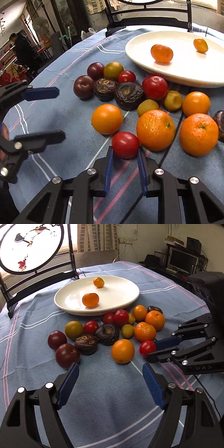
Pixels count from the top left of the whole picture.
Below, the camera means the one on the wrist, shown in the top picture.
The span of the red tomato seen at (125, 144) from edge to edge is 1.1 inches.
